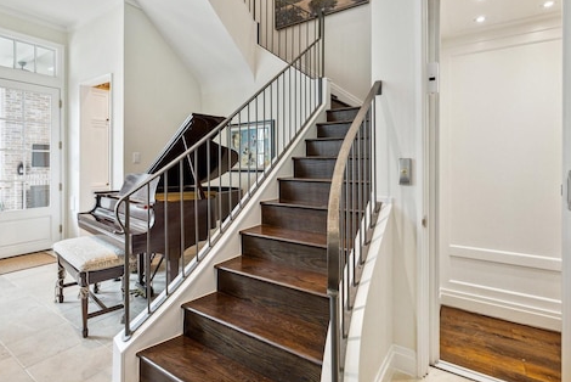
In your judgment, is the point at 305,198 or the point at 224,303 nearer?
the point at 224,303

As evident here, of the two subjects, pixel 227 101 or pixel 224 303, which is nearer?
pixel 224 303

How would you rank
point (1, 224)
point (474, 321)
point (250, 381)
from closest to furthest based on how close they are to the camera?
point (250, 381) → point (474, 321) → point (1, 224)

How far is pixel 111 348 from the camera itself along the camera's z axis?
7.51ft

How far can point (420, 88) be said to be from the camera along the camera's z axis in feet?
6.81

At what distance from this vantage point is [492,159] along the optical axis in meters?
3.13

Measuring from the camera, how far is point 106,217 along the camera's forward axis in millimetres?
2941

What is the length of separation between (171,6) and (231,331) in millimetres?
3816

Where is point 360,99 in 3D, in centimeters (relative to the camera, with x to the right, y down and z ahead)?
(92, -116, 425)

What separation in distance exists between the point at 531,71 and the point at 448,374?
2.50 metres

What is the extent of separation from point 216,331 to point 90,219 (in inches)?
80.4

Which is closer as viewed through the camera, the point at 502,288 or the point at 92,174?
the point at 502,288

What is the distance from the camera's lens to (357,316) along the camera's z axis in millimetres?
1573

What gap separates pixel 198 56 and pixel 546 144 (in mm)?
3887

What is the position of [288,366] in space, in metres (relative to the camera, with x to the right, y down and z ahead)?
(0.01, 0.85, 1.63)

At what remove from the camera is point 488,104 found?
10.2 feet

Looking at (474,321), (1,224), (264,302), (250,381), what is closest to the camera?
(250,381)

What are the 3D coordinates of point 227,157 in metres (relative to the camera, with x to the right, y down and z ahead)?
(-0.53, -0.30, 2.92)

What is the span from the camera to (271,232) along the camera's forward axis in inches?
96.7

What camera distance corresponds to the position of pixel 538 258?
115 inches

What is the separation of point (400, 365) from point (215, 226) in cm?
170

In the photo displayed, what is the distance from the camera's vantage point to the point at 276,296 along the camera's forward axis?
199 cm

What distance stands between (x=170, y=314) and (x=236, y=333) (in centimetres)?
48
